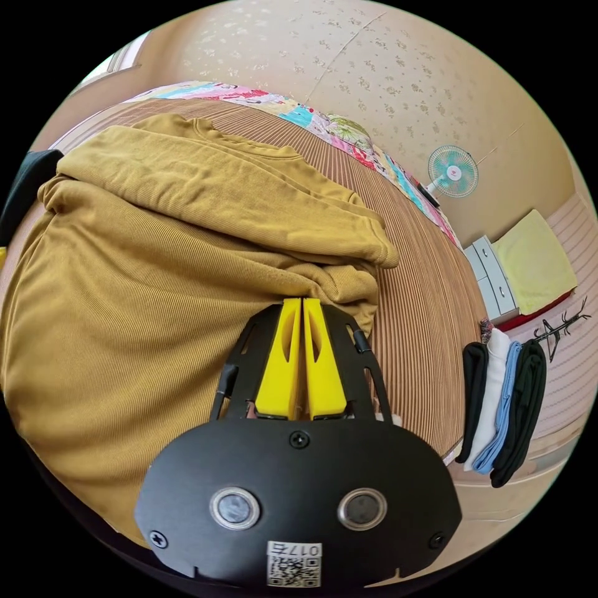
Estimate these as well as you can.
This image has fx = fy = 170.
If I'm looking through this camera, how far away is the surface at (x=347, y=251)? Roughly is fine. Its depth is about 0.16 m.
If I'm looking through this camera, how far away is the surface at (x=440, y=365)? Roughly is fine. Its depth is about 0.26 m.
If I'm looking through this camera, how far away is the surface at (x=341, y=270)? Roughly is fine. Its depth is about 0.17 m.
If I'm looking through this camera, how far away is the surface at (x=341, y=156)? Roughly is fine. Its depth is about 0.46 m.
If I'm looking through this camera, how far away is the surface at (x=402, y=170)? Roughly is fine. Its depth is about 0.92 m.
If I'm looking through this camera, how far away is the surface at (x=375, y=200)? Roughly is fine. Its depth is about 0.40 m.
